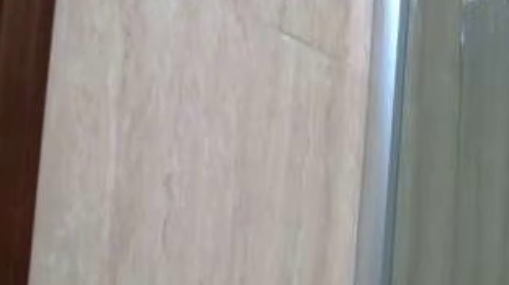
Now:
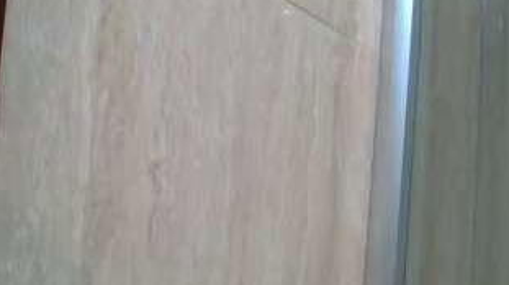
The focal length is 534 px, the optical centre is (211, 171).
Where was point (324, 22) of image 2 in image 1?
[317, 48]
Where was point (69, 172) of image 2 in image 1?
[99, 184]
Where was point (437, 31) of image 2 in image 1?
[420, 55]
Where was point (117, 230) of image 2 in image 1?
[137, 231]
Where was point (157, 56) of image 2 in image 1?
[171, 85]
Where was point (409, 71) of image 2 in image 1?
[395, 90]
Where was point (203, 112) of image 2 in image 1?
[210, 131]
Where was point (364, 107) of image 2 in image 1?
[354, 123]
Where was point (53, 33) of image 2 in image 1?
[86, 70]
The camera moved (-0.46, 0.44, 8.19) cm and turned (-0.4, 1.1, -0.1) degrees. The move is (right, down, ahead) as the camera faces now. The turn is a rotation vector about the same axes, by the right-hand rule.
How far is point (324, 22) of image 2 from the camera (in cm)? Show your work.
In image 1: (317, 48)
Lens distortion: small, but non-square pixels can throw off triangulation
Depth by eye ≈ 60.1 cm
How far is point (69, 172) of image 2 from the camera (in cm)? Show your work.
In image 1: (99, 184)
Lens distortion: small
Without the rotation = (99, 184) rotated by (0.4, -1.1, 0.1) degrees = (88, 180)
Disparity in x = 88 - 69 = 19 px
Pixels from centre = 88 - 211 = -123 px
Depth = (focal length * move right - pixels from centre * move ahead) / disparity = (534 * (-0.46) - (-123) * 8.19) / 19 = (-245.64 - (-1007.37)) / 19 = 761.73 / 19 = 40.1 cm
